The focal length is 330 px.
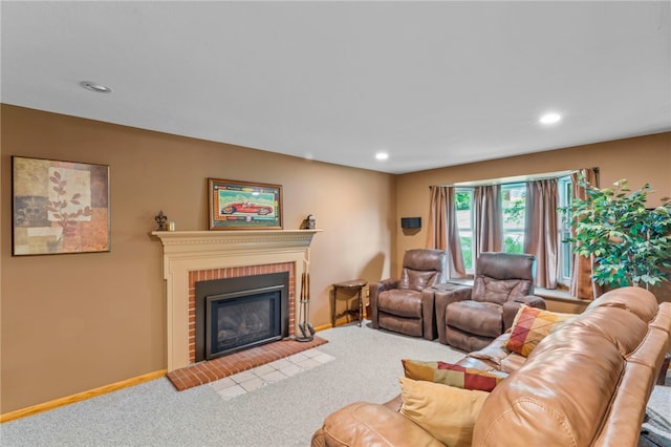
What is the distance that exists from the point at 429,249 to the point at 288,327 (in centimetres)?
245

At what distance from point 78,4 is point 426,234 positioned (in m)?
4.96

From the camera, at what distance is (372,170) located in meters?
5.42

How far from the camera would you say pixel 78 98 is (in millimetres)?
2357

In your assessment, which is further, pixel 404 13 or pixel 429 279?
pixel 429 279

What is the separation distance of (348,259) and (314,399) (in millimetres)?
2464

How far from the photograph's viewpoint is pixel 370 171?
540 centimetres

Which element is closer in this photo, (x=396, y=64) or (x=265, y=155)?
(x=396, y=64)

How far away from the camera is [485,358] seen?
2.38 metres

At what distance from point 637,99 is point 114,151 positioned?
13.9 feet

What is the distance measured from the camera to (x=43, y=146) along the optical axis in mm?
2586

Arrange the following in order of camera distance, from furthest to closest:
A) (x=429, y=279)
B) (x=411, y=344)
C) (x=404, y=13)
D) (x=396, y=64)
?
(x=429, y=279) > (x=411, y=344) > (x=396, y=64) > (x=404, y=13)

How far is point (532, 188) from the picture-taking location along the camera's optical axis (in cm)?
466

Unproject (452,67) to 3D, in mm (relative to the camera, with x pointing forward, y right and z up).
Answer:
(1936, 690, 919)

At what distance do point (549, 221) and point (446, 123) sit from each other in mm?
2559

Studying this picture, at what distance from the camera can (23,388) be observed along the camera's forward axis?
99.0 inches

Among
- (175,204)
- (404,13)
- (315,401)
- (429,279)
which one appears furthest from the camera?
(429,279)

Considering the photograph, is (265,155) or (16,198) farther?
(265,155)

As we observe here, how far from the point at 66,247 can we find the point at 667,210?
5.14 metres

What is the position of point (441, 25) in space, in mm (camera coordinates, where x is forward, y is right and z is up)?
(1530, 496, 922)

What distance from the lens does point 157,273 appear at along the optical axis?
10.4 feet

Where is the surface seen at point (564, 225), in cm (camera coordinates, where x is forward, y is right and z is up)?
(434, 303, -2)

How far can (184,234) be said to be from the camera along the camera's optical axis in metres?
3.24
